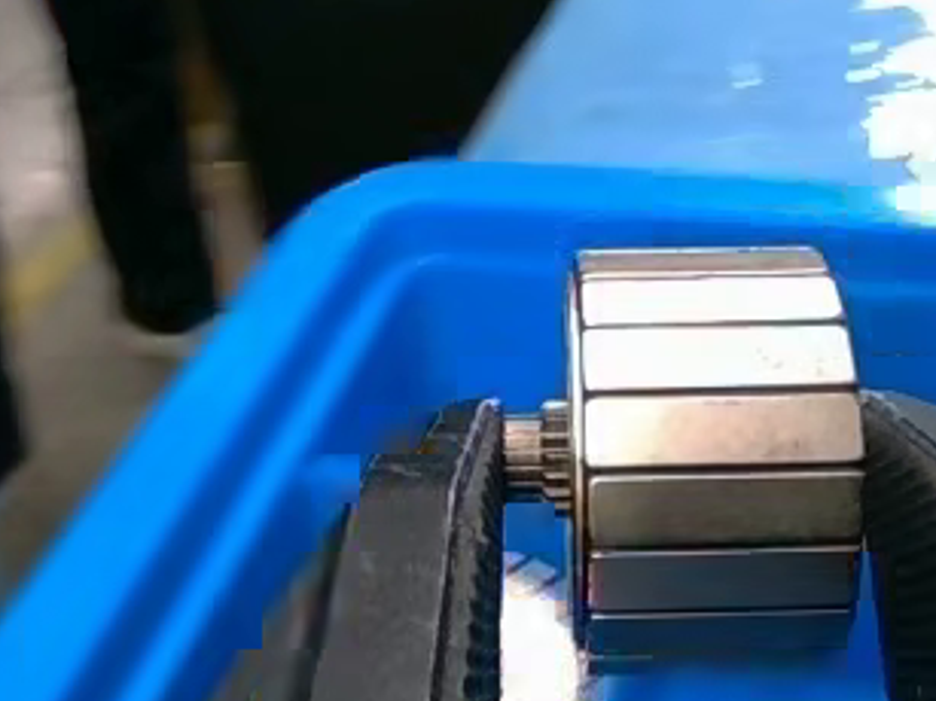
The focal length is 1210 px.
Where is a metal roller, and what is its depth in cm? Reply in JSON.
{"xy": [699, 452], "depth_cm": 9.1}
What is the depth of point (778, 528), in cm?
9.2
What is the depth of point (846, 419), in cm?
9.4
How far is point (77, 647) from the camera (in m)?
0.136
